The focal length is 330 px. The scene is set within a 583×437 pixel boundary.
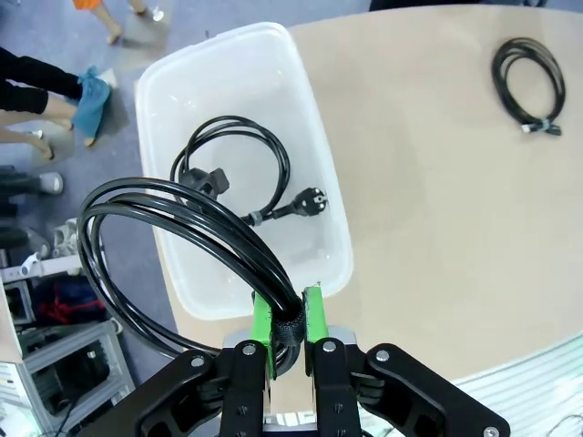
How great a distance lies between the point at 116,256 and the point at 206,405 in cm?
159.8

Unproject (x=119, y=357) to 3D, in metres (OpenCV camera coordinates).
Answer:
(-0.835, 0.648, 1.385)

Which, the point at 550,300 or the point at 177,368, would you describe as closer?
the point at 177,368

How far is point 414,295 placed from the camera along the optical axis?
1.469ft

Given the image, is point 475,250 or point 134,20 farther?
point 134,20

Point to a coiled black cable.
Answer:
[229,232]

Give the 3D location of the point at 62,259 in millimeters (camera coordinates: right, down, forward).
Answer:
(-1005, 153, 1214)

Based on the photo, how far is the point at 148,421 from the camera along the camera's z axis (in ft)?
0.255

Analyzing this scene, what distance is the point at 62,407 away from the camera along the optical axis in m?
1.316

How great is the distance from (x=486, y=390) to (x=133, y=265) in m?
1.484

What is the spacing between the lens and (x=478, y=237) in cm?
43.2

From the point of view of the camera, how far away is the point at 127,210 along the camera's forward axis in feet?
0.430

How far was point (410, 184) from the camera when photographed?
0.443 m

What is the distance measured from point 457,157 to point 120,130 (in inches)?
61.61

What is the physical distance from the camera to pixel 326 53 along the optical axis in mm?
451

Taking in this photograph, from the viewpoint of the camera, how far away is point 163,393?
8.7 cm

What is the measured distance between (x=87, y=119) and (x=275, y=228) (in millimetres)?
1444

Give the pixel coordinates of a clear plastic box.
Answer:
(229, 82)

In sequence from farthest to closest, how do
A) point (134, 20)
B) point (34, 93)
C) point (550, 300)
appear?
point (134, 20) → point (34, 93) → point (550, 300)
